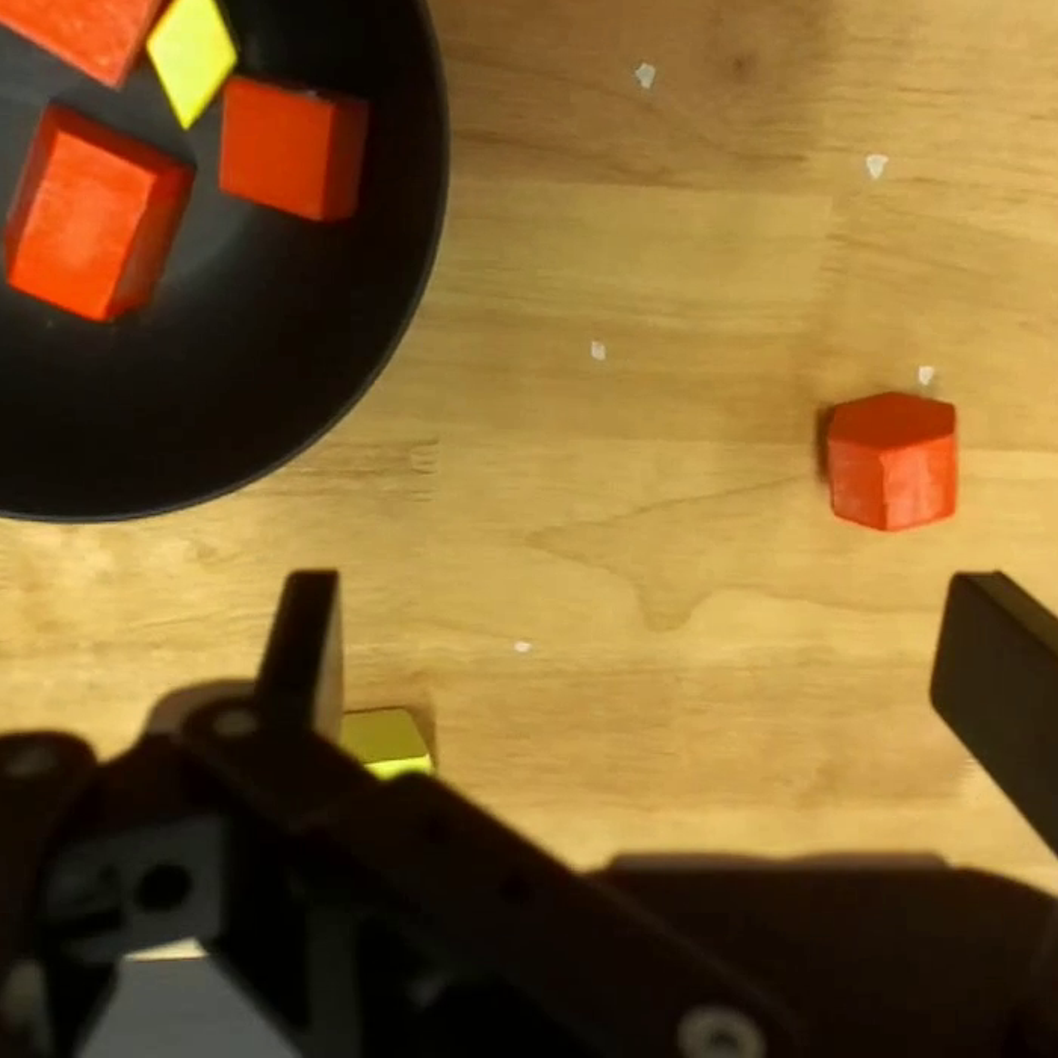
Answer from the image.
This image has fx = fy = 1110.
The breadth of the red block at <296, 130> is about 3.5 centimeters.
Between the small orange block at <894, 428> and the small yellow block at <188, 43>, the one that lies farther from the camera is the small orange block.
Measured from the camera, the red block at <296, 130> is 26.4 centimeters away.
A straight line from the small orange block at <894, 428> to the small yellow block at <188, 43> would be 22.0 centimeters long.
